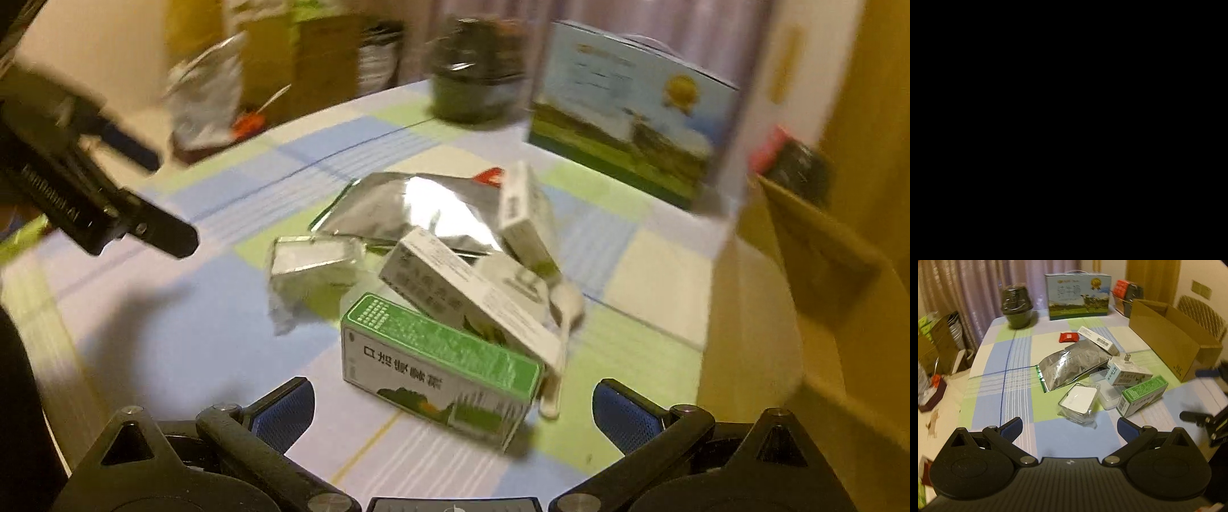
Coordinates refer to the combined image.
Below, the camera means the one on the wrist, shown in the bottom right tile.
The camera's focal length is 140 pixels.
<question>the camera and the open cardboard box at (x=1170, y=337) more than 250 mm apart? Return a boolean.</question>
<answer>True</answer>
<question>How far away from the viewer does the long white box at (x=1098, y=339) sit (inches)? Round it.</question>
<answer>Roughly 14 in</answer>
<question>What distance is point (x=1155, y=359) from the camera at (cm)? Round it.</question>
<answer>Roughly 41 cm</answer>
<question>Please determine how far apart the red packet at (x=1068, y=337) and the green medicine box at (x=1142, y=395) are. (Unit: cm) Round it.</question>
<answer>Roughly 31 cm</answer>
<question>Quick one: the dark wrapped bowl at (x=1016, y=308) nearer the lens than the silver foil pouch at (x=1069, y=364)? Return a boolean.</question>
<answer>False</answer>
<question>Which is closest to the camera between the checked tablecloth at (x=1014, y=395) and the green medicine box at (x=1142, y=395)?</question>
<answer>The green medicine box</answer>
